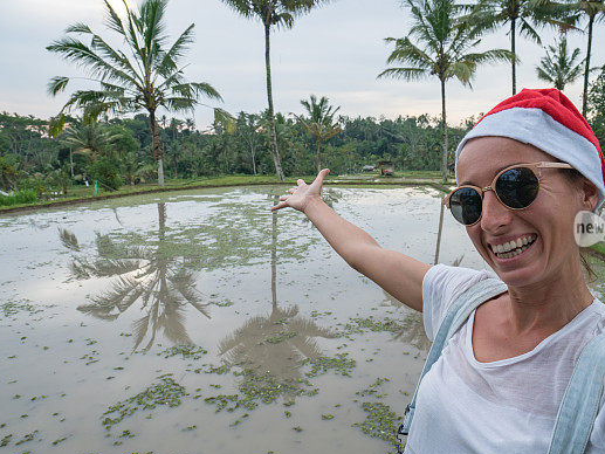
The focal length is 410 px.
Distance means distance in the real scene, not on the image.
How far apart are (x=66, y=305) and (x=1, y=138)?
32.3m

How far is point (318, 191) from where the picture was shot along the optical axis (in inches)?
68.6

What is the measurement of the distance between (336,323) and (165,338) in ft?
4.95

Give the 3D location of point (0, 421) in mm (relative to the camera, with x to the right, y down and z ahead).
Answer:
(-1810, 1196, 2815)

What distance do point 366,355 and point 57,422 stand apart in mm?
2047

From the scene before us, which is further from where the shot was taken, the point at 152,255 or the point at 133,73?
the point at 133,73

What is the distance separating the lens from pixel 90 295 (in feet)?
16.7

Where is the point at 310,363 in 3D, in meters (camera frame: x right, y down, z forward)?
(0.08, 1.05, 3.15)

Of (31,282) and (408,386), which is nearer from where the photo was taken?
(408,386)

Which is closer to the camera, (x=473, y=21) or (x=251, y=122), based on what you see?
(x=473, y=21)

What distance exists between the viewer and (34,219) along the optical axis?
1080 cm

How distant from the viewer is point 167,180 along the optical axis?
92.6 feet

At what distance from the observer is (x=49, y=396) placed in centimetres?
305

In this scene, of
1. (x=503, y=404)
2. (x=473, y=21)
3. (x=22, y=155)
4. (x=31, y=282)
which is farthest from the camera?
(x=22, y=155)

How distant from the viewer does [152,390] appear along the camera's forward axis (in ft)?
9.80

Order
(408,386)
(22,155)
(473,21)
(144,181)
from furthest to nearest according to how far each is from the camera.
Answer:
1. (22,155)
2. (144,181)
3. (473,21)
4. (408,386)

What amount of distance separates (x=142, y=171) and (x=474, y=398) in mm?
24811

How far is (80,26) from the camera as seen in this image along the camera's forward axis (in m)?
14.1

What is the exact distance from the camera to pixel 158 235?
27.0ft

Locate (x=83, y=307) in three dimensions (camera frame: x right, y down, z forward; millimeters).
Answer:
(-2255, 850, 4722)

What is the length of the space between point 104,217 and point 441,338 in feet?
36.6

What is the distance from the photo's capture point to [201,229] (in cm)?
860

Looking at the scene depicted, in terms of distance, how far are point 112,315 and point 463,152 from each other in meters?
4.32
